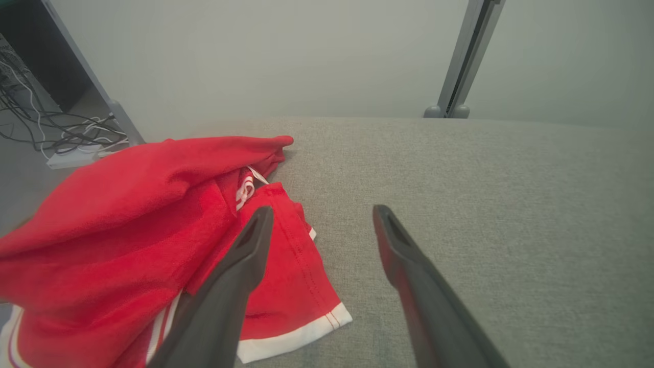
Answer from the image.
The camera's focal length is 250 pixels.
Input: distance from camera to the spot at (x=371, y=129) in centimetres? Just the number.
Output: 38
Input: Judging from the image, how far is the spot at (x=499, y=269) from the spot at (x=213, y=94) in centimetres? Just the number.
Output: 77
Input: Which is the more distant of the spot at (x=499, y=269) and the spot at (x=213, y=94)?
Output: spot at (x=213, y=94)
